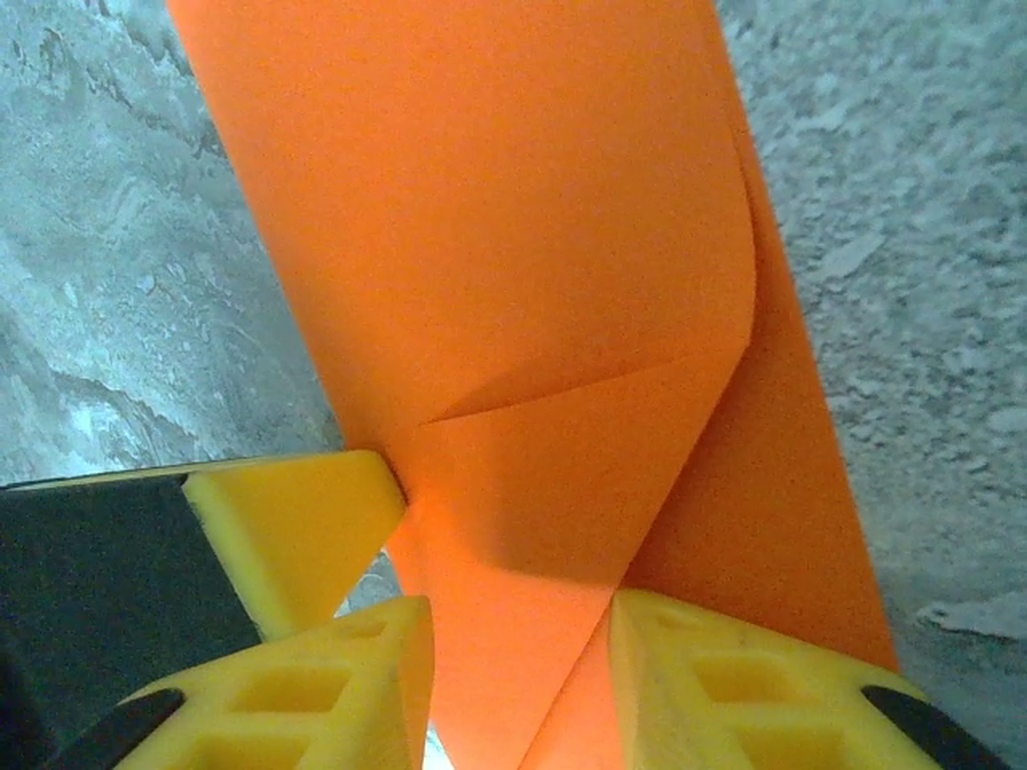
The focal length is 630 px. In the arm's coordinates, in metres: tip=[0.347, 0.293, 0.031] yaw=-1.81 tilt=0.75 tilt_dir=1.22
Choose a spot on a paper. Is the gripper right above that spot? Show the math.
Paper: at (482, 241)
Going straight down, the gripper lands at: (564, 589)
Error right in the picture ≈ -0.016 m
Error up in the picture ≈ 0.054 m
Picture right, in the arm's axes = (cos(yaw), sin(yaw)) = (cos(-1.81), sin(-1.81)) = (-0.237, -0.972)
Picture up, in the arm's axes = (-sin(yaw), cos(yaw)) = (0.972, -0.237)
Move = error right × picture right + error up × picture up = -0.016 × (-0.237, -0.972) + 0.054 × (0.972, -0.237) = (0.056, 0.003) m
Target = tip + move = (0.347, 0.293) + (0.056, 0.003) = (0.403, 0.296) m
Distance to move = √(0.056² + 0.003²) = 0.056 m
Lined up (within 0.02 m)? 0.056 ≥ 0.02, so no
